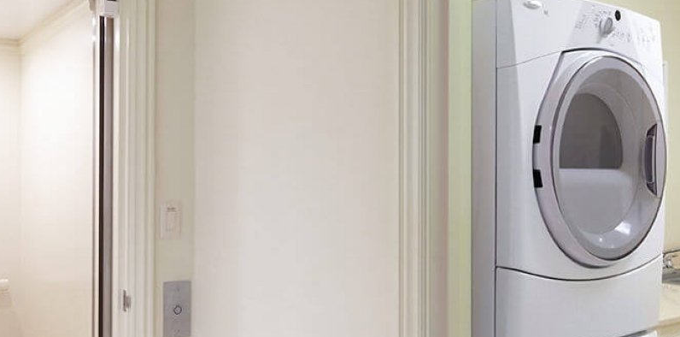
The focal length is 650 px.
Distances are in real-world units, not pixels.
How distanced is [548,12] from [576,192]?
17.9 inches

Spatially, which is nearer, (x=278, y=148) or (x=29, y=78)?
(x=278, y=148)

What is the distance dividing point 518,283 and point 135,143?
3.90 feet

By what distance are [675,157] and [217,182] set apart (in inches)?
106

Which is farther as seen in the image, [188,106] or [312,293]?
[188,106]

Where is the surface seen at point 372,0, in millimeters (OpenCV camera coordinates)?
(61, -355, 1442)

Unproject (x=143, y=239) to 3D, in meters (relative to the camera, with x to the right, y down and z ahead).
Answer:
(-0.62, 0.23, 1.98)

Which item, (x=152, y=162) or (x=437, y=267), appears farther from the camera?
(x=152, y=162)

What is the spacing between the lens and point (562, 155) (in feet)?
5.69

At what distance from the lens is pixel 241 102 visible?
6.14 ft

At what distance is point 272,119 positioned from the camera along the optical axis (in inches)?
68.3

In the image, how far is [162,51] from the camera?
6.81 feet

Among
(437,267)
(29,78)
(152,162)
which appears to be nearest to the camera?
(437,267)

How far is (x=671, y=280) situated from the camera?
3274 millimetres

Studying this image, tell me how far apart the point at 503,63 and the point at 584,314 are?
0.68 meters

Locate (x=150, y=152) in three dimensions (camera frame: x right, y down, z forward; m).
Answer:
(-0.60, -0.05, 2.00)

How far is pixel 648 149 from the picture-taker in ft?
6.41

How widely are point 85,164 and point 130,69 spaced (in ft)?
2.05

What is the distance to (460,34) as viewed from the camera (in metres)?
1.36

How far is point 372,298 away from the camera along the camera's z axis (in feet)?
4.57

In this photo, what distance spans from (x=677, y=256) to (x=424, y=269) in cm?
276

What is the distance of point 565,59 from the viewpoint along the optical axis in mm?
1740

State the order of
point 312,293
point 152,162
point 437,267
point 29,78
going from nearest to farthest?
point 437,267
point 312,293
point 152,162
point 29,78
